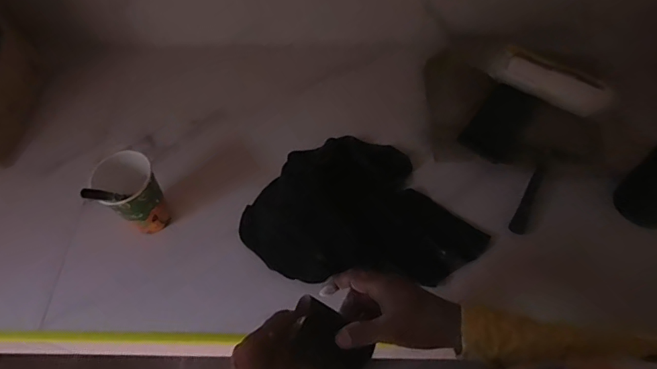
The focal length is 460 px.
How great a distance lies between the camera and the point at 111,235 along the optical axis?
0.773 metres

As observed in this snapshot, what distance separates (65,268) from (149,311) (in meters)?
0.149

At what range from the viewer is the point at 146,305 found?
781 mm

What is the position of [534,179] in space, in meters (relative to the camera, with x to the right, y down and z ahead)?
(0.354, -0.009, 0.785)

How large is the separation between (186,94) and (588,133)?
0.754m

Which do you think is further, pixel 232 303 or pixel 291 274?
pixel 232 303

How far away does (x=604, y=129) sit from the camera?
0.821 m

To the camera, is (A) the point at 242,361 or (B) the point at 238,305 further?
(B) the point at 238,305

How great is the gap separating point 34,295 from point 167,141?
0.340m

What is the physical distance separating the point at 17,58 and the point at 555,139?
40.13 inches

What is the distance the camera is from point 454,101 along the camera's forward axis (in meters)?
0.854

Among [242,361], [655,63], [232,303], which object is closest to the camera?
[242,361]

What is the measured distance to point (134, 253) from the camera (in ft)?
2.586

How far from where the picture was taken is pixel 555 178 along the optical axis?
0.786 metres

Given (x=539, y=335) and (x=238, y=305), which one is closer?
(x=539, y=335)

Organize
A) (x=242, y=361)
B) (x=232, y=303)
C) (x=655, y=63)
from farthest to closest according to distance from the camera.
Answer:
(x=655, y=63), (x=232, y=303), (x=242, y=361)

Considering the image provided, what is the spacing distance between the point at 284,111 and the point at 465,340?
59.6 centimetres

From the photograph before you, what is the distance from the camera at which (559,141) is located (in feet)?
2.662

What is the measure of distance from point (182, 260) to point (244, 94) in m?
0.336

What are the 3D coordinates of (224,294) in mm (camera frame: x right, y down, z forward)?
(-189, 201, 834)

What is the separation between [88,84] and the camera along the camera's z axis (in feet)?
3.008

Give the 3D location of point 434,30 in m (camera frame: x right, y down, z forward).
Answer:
(0.212, -0.311, 0.919)

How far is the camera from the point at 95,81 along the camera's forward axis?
3.019 ft
